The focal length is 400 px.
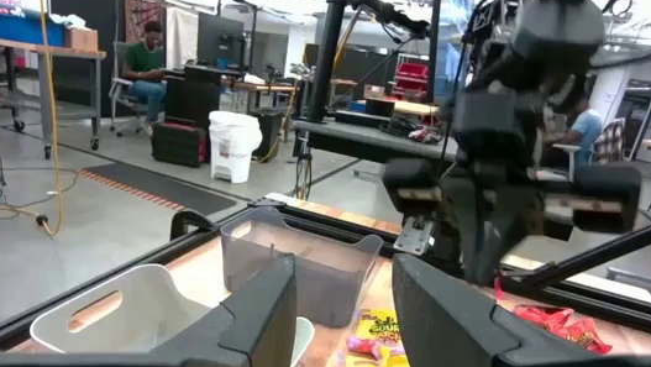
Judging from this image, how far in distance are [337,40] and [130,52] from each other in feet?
14.747

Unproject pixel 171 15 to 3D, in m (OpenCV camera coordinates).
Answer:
(-1.912, -2.072, 4.929)

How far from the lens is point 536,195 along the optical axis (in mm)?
295

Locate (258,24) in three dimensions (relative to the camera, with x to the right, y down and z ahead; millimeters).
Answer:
(-862, -2038, 5171)

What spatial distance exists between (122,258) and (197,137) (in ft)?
6.672

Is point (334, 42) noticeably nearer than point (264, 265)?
No

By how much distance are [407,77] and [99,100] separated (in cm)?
367.8

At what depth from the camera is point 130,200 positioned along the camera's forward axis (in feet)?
9.808

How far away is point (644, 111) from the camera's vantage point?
4542 mm

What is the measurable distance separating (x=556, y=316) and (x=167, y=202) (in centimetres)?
297.8

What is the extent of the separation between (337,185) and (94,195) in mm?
2198

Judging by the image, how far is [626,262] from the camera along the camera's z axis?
129.56 inches

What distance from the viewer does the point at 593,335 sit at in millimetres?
497

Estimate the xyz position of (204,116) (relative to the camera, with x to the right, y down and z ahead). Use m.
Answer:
(-1.314, -0.719, 4.311)

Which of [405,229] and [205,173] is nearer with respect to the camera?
[405,229]

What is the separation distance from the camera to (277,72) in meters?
5.259

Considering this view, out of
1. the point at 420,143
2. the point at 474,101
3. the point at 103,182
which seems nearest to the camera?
the point at 474,101

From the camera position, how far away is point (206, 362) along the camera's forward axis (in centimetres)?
4.0

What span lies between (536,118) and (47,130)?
4.393 metres

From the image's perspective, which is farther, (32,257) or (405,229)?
(32,257)

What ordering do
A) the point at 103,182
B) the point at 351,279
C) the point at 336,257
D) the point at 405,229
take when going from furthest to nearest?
the point at 103,182 → the point at 405,229 → the point at 336,257 → the point at 351,279

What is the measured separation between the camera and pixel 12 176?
3.076m

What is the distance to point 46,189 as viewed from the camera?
2.940 meters
